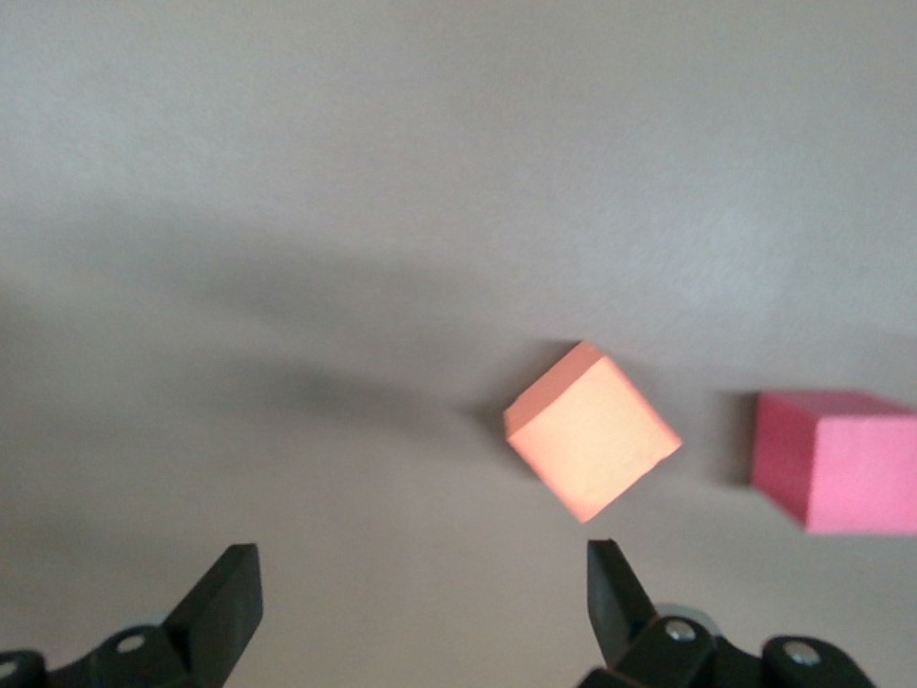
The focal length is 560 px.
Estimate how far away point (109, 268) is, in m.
0.328
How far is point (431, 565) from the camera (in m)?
0.347
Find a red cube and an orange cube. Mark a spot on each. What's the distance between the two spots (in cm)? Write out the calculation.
Red cube: at (838, 459), depth ≈ 26.7 cm
Orange cube: at (591, 432), depth ≈ 26.7 cm
Difference in the image plane ≈ 12.2 cm
Depth difference = 26.7 − 26.7 = 0.0 cm
Straight-line distance = √(difference in the image plane² + depth difference²) = √(12.2² + 0.0²) = 12.2 cm
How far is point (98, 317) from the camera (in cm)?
33.3
